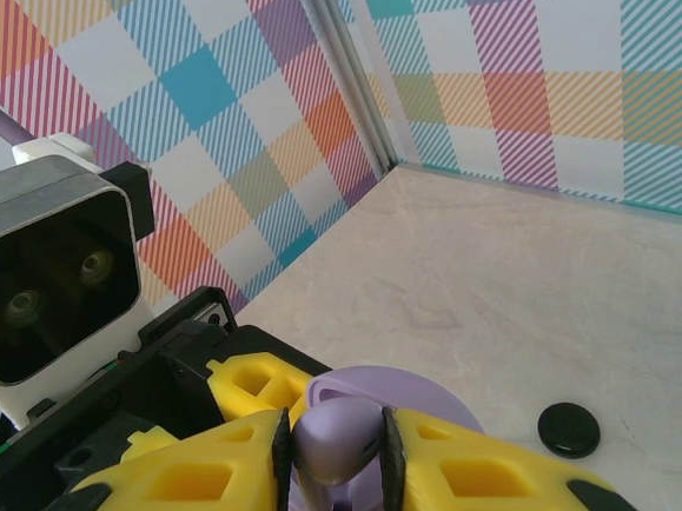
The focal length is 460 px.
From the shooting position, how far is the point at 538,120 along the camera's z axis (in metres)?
0.616

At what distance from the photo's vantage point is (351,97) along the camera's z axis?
2.698ft

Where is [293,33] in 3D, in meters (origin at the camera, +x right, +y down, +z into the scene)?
(-0.075, -0.351, 0.729)

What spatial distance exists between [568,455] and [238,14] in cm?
67.7

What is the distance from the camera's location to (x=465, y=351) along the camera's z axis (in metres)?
0.523

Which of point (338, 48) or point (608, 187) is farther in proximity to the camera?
point (338, 48)

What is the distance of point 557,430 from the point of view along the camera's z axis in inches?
16.04

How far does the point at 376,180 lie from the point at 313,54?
10.89 inches

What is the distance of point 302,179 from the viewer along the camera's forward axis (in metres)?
0.820

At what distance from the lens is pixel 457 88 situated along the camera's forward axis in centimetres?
67.9

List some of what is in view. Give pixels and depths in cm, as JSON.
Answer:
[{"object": "earbud", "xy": [336, 437], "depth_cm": 8.1}, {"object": "round black puck", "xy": [569, 430], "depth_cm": 40.4}, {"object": "case", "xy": [428, 402], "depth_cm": 10.3}]

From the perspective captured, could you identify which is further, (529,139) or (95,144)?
(529,139)

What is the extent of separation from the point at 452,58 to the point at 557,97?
155 millimetres

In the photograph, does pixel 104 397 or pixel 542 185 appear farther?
pixel 542 185

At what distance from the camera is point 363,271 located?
0.690 meters

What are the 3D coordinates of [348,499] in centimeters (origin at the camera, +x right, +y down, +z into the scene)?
(0.1, 5.2, 9.8)

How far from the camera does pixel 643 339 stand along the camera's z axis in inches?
17.91

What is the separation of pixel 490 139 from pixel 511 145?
36mm
